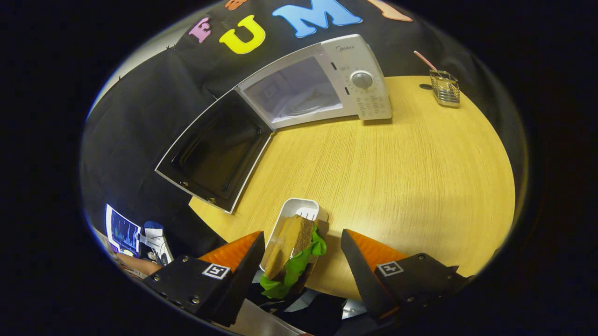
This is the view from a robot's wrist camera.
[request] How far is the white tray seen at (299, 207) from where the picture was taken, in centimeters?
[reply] 28.6 centimeters
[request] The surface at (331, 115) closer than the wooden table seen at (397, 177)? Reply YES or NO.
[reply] NO
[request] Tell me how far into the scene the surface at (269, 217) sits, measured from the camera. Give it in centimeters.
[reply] 31.9 centimeters
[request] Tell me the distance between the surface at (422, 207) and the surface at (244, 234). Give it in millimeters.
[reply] 372 millimeters
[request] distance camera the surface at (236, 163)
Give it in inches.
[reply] 15.7 inches
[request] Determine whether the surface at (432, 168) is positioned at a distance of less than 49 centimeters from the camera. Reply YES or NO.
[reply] YES
